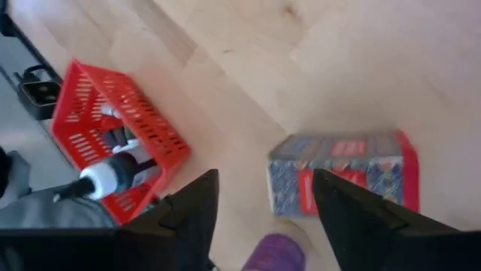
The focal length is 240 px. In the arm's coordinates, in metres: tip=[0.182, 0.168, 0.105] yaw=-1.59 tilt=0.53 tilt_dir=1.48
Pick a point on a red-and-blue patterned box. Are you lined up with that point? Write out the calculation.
Red-and-blue patterned box: pixel (371, 158)
Going straight down, the gripper lands at: (320, 124)
Offset right in the picture: about 0.040 m
Offset up in the picture: about 0.003 m
Picture right, in the arm's axes = (cos(yaw), sin(yaw)) = (cos(-1.59), sin(-1.59)) = (-0.019, -1.000)
Picture up, in the arm's axes = (-sin(yaw), cos(yaw)) = (1.000, -0.019)
Move = offset right * picture right + offset up * picture up = 0.040 * (-0.019, -1.000) + 0.003 * (1.000, -0.019) = (0.002, -0.040) m
Target = tip + move = (0.182, 0.168) + (0.002, -0.040) = (0.184, 0.128) m
Distance to move = sqrt(0.002^2 + (-0.040)^2) = 0.040 m
Lined up (within 0.02 m)? 0.040 >= 0.02, so no
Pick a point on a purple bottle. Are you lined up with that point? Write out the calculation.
Purple bottle: pixel (278, 255)
Going straight down, the gripper lands at: (320, 124)
Offset right in the picture: about -0.009 m
Offset up in the picture: about -0.092 m
Picture right, in the arm's axes = (cos(yaw), sin(yaw)) = (cos(-1.59), sin(-1.59)) = (-0.019, -1.000)
Picture up, in the arm's axes = (-sin(yaw), cos(yaw)) = (1.000, -0.019)
Move = offset right * picture right + offset up * picture up = -0.009 * (-0.019, -1.000) + (-0.092) * (1.000, -0.019) = (-0.092, 0.011) m
Target = tip + move = (0.182, 0.168) + (-0.092, 0.011) = (0.090, 0.179) m
Distance to move = sqrt((-0.092)^2 + 0.011^2) = 0.093 m
Lined up (within 0.02 m)? 0.093 >= 0.02, so no
